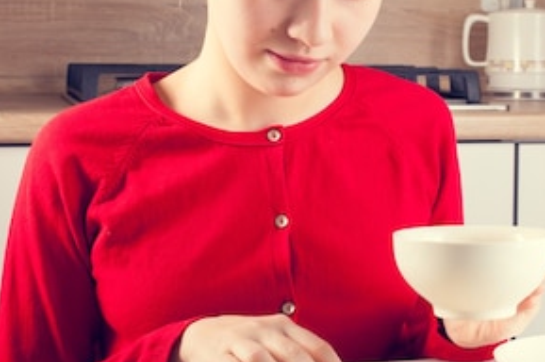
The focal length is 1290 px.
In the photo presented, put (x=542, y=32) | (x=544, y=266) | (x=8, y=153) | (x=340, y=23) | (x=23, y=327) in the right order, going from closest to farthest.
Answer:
(x=544, y=266) < (x=340, y=23) < (x=23, y=327) < (x=8, y=153) < (x=542, y=32)

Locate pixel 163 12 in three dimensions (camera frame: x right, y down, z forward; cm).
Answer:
(-22, -34, 263)

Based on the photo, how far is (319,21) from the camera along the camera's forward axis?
38.4 inches

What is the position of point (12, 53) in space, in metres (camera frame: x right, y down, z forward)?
(-0.51, -0.25, 2.57)

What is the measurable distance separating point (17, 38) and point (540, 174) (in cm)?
106

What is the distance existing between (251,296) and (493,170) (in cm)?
109

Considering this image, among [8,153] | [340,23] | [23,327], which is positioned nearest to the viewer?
[340,23]

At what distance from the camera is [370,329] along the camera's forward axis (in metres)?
1.21

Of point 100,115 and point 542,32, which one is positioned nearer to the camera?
point 100,115

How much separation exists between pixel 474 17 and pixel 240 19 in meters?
1.72

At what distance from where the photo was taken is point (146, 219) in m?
1.19

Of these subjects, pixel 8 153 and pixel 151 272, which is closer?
pixel 151 272

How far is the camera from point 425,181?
1.30 m

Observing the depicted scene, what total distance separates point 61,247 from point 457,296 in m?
0.50

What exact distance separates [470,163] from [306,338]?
135 cm

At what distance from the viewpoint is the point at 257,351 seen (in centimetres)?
85

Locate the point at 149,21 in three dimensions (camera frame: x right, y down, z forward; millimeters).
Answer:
(-247, -323, 2628)

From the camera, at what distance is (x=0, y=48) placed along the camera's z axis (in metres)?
2.56

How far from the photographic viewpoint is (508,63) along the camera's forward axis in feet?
8.59

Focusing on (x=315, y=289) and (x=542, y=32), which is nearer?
(x=315, y=289)

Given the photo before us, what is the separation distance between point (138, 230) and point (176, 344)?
0.84ft

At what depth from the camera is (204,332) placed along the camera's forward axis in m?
0.92

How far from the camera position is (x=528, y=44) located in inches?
102
